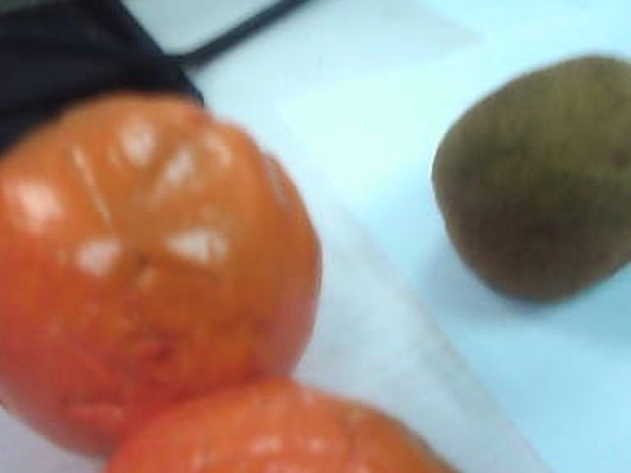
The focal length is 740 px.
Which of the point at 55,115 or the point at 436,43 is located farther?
the point at 436,43

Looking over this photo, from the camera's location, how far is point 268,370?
145 millimetres

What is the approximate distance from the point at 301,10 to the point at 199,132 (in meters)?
0.181

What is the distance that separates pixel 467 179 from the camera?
0.187m

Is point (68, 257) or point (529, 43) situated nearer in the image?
point (68, 257)

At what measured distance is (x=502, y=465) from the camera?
175 mm

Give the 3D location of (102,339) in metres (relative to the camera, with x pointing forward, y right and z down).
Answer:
(0.131, -0.037, 0.018)

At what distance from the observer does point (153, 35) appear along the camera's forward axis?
30.0cm

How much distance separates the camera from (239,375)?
139 mm

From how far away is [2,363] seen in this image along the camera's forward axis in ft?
0.460

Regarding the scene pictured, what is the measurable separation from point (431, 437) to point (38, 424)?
8.9cm

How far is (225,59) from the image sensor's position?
289 mm

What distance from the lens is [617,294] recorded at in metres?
0.209

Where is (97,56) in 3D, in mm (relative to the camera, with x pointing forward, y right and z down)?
(267, -77, -64)

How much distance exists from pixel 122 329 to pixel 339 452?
0.048 meters

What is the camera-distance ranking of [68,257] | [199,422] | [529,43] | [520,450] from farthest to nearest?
[529,43], [520,450], [68,257], [199,422]

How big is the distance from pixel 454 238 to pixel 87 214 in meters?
0.103

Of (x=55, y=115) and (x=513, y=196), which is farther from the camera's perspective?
(x=55, y=115)

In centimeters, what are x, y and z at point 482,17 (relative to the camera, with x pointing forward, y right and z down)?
(30.9, 6.9, -9.0)

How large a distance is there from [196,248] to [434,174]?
0.287ft

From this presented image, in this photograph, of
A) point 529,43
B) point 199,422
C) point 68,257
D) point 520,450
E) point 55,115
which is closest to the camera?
point 199,422

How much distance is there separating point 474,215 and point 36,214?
10.4cm

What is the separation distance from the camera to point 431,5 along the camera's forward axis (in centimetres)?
31.5
